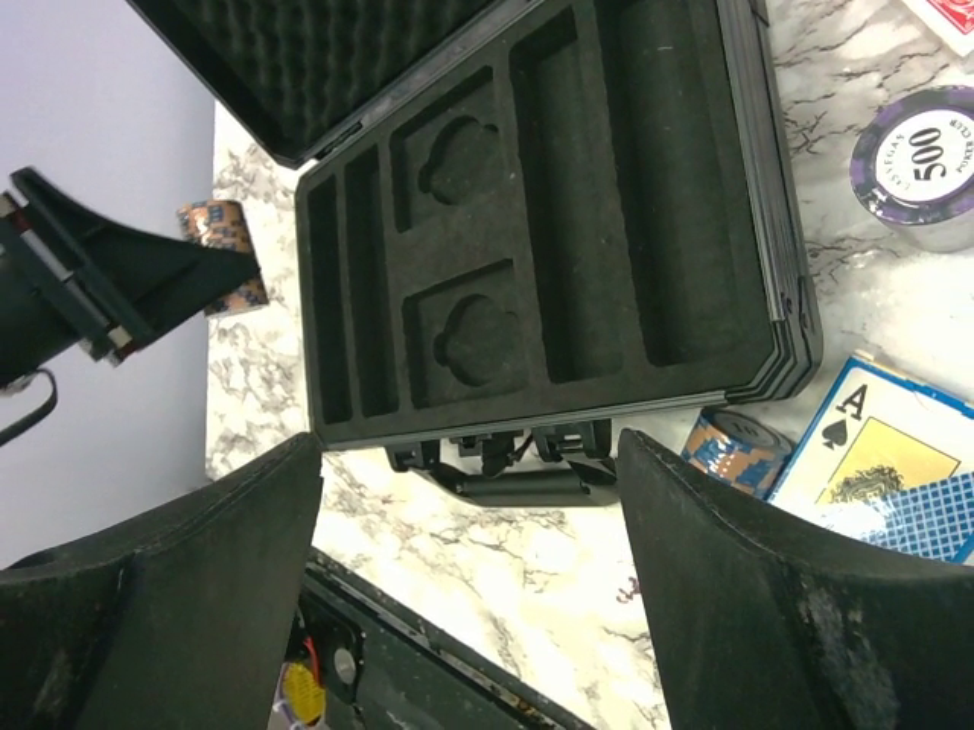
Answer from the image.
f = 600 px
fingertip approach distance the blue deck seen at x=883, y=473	3.1 centimetres
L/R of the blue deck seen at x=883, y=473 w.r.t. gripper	Right
